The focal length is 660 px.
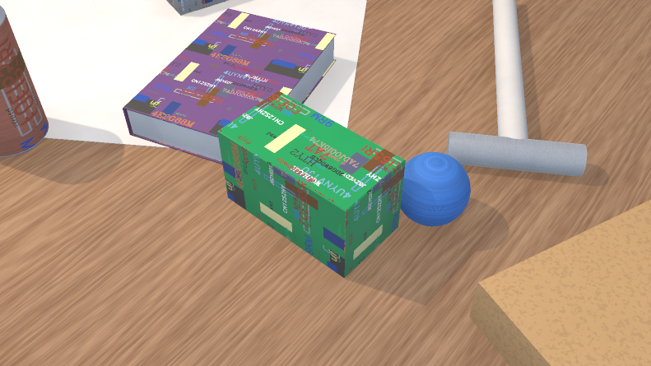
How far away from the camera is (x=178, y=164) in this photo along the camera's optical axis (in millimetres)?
564

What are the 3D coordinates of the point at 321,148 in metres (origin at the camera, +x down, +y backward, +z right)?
(-0.025, -0.470, -0.003)

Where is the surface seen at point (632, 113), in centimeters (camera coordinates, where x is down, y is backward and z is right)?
(-6.5, -61.1, 28.4)

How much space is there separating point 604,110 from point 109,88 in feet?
1.55

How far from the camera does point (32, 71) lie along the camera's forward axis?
0.66 metres

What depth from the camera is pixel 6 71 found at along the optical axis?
1.714 ft

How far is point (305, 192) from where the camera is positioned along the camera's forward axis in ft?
1.47

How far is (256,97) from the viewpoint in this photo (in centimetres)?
57.8

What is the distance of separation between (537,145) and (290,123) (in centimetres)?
20.6

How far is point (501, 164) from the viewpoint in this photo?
0.55 metres

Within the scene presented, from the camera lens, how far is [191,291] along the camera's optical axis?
1.544 ft

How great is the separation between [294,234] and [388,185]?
0.08 metres

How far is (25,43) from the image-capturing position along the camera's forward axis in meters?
0.70

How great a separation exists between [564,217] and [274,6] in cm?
40.8

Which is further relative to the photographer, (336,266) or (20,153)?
(20,153)
